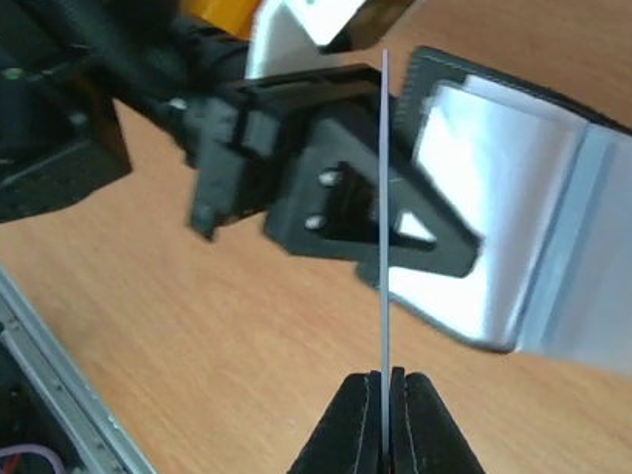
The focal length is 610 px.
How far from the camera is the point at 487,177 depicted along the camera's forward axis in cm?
21.3

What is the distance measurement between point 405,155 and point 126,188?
1.408ft

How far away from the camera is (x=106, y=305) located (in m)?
0.591

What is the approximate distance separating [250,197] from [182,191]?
0.335 m

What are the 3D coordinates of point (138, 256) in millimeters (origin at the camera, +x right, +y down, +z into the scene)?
(-159, 16, 575)

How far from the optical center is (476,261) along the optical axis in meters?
0.221

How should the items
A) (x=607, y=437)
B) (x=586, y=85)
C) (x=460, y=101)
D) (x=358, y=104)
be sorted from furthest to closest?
(x=586, y=85) > (x=607, y=437) > (x=358, y=104) > (x=460, y=101)

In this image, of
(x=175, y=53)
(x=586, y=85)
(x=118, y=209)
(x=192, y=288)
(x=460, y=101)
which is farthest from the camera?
(x=118, y=209)

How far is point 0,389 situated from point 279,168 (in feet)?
1.627

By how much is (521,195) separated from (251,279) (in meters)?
0.313

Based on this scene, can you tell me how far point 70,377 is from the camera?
604mm

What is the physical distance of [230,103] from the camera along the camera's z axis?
21.4 cm

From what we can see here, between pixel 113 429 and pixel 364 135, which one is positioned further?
pixel 113 429

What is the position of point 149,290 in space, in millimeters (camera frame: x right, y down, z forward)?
(-145, 46, 560)

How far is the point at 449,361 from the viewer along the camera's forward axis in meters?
0.387

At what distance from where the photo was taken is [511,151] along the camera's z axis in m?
0.207

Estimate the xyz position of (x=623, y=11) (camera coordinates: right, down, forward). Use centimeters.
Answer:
(19.2, -14.1, 35.2)

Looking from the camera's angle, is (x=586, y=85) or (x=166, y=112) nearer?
(x=166, y=112)

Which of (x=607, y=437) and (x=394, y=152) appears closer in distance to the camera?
(x=394, y=152)

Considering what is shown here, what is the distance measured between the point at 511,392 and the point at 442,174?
0.195m

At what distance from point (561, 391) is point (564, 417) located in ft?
0.047

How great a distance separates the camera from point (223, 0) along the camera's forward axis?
1.665 feet

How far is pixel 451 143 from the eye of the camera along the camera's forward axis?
218mm
